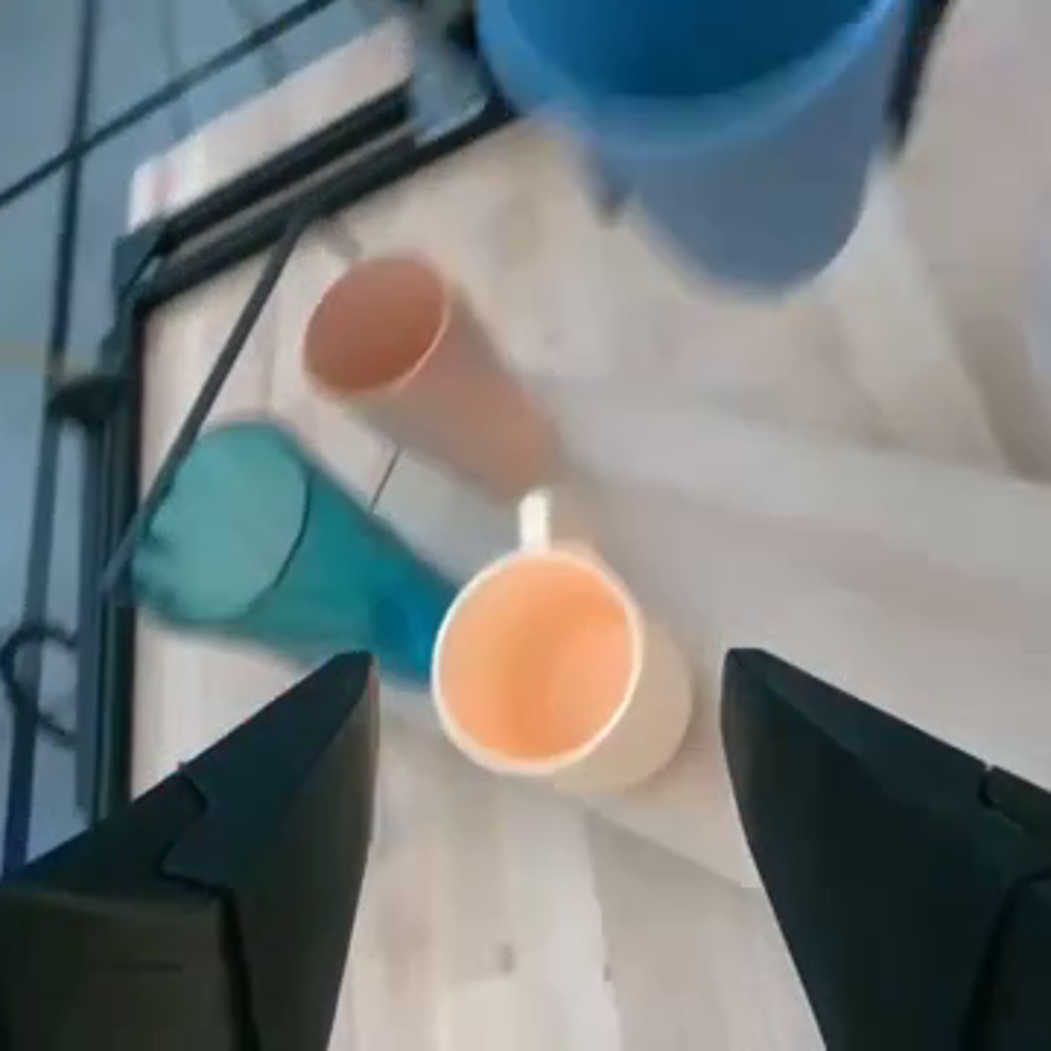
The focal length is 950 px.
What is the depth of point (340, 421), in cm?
62.8
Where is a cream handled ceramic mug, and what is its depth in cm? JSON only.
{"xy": [561, 672], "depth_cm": 41.3}
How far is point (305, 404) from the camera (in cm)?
65.3
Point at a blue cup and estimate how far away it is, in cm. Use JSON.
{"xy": [757, 194], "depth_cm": 19.9}
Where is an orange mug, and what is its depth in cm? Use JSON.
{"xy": [418, 407], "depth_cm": 39.6}
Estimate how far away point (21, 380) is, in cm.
233.4
